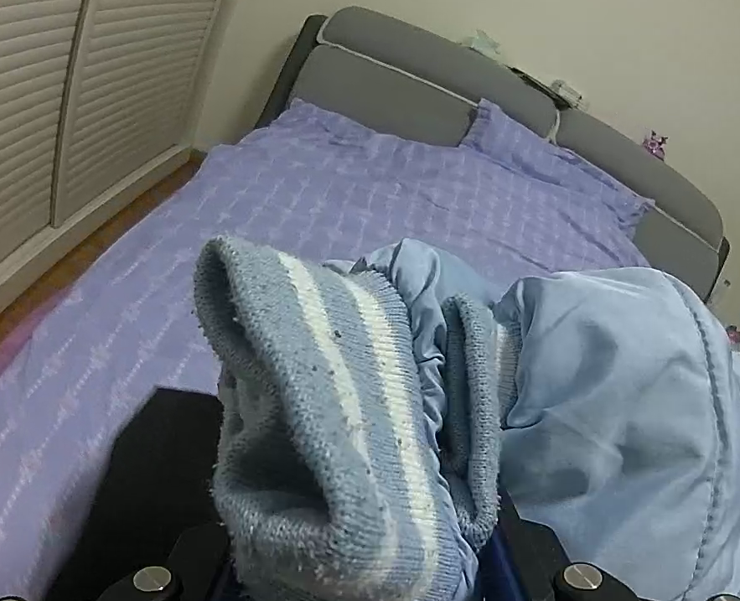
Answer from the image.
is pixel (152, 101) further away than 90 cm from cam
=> Yes
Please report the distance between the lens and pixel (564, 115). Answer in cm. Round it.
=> 174 cm
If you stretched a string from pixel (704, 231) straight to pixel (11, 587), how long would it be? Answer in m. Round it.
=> 2.27 m
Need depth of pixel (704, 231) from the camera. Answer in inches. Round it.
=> 69 in
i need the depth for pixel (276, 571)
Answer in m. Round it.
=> 0.07 m
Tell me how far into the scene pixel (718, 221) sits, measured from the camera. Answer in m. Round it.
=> 1.78 m
